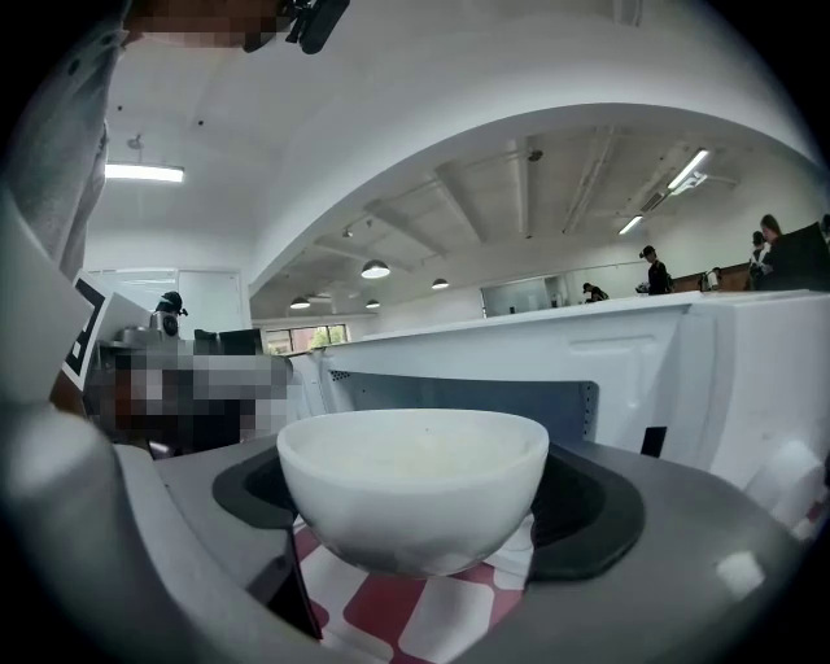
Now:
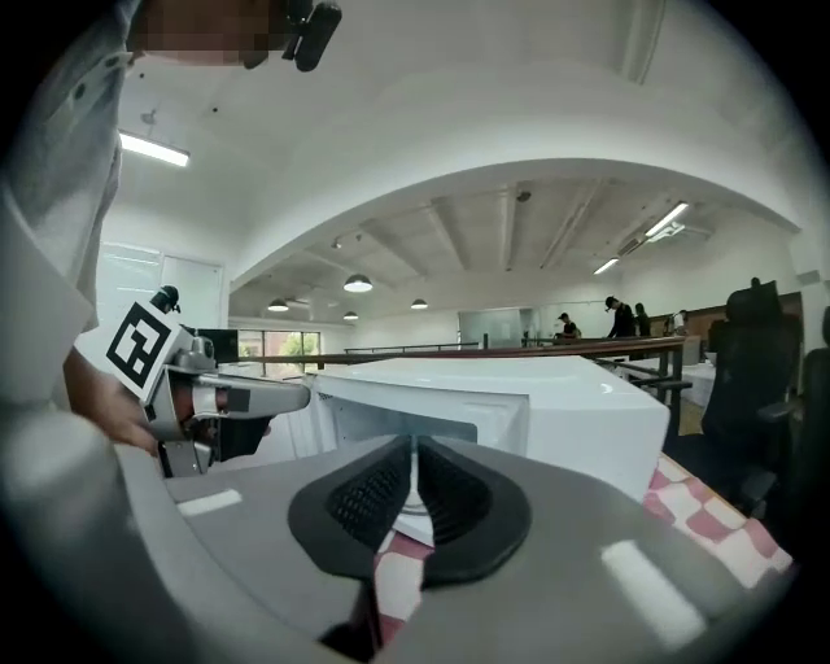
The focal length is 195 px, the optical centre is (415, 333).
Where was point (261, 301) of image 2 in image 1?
[282, 301]
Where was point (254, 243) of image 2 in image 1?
[265, 243]
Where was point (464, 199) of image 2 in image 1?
[473, 167]
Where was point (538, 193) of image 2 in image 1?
[550, 152]
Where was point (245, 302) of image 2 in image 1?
[267, 304]
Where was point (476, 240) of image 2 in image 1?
[491, 210]
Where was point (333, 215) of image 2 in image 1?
[339, 199]
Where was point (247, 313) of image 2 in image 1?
[270, 314]
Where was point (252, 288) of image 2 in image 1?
[271, 290]
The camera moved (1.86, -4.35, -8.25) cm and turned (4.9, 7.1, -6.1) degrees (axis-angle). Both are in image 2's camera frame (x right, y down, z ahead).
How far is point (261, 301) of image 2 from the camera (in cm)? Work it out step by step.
In image 1: (282, 301)
Lens distortion: too large to triangulate
Depth ~ 460.1 cm
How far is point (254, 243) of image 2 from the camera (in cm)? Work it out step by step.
In image 1: (265, 243)
Lens distortion: too large to triangulate
Depth ~ 201.2 cm
